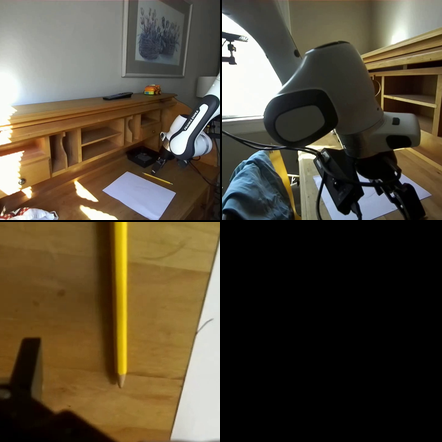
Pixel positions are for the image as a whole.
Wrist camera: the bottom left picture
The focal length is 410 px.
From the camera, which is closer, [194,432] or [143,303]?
[143,303]

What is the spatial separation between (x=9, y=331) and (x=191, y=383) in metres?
0.120

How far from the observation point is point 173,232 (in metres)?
0.183

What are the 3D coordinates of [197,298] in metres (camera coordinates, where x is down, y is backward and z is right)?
(-0.018, -0.214, 0.045)

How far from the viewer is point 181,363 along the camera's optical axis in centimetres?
25.3

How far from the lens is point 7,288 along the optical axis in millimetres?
203

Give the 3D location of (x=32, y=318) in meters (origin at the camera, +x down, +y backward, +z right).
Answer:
(-0.007, -0.219, -0.042)

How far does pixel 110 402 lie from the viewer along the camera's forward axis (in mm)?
282

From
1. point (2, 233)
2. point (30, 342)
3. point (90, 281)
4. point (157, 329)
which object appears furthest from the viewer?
point (157, 329)

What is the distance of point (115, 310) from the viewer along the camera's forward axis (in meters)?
0.211

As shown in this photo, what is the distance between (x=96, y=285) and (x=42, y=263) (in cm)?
3.0

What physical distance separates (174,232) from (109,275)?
0.122ft

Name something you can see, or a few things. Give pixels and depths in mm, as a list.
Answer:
- pencil (119,254): 184 mm

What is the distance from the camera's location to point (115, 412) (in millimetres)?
290

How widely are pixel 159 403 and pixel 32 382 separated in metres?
0.170

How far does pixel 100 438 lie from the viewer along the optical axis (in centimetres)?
9.2

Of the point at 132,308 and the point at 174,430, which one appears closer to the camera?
the point at 132,308

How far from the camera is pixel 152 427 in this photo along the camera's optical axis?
1.006 feet
